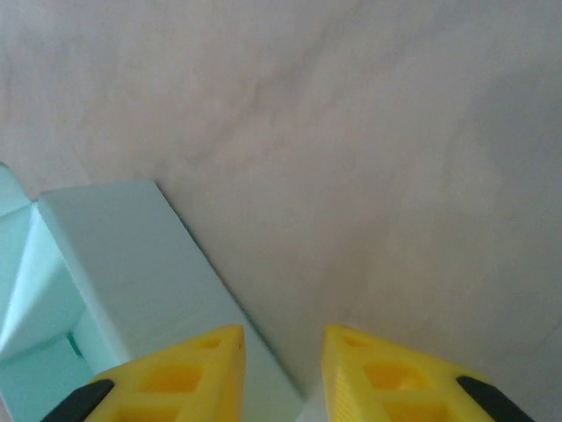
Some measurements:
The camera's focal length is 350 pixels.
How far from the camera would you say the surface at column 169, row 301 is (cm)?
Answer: Approx. 10.9 centimetres.
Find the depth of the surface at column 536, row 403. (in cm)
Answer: Approx. 7.6 centimetres.
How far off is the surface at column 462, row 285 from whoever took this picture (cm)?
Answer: Approx. 8.0 centimetres.
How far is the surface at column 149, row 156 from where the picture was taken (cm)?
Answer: Approx. 13.7 centimetres.
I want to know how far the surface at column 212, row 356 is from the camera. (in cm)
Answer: Approx. 7.3 centimetres.
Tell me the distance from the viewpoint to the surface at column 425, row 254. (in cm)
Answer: Approx. 8.4 centimetres.
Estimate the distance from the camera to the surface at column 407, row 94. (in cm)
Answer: Approx. 7.8 centimetres.
